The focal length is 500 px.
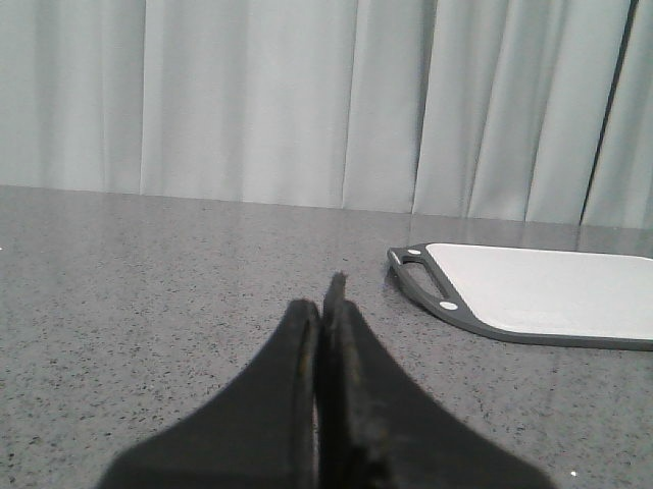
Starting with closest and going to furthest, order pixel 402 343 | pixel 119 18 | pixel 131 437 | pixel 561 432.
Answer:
pixel 131 437
pixel 561 432
pixel 402 343
pixel 119 18

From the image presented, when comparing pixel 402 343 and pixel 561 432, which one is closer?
pixel 561 432

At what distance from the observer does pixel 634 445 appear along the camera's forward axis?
282mm

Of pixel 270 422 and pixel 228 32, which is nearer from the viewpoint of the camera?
pixel 270 422

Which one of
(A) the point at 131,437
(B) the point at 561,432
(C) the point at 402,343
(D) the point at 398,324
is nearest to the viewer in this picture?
(A) the point at 131,437

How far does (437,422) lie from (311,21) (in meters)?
0.717

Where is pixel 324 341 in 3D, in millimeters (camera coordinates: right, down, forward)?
(-1, 28, 117)

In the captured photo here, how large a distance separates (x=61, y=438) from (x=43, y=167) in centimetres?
61.8

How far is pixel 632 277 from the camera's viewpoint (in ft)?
1.815

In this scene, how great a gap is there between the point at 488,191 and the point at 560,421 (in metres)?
0.542

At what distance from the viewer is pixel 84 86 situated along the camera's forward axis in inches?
28.78

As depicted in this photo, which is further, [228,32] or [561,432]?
[228,32]

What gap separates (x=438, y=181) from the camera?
2.577 feet

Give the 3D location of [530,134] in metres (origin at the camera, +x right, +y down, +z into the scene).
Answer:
(0.317, -0.136, 0.788)

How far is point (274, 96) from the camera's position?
0.742 m

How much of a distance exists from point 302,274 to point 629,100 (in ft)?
1.970

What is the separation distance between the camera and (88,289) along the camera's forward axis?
427 mm

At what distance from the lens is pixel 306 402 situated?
0.265ft

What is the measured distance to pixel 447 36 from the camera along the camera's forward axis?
2.359 feet

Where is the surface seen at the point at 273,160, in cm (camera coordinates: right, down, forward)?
(-8.2, -9.5, 76.9)

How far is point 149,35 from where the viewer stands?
2.342 ft

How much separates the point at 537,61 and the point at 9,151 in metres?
0.799

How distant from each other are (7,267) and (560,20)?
0.774 m
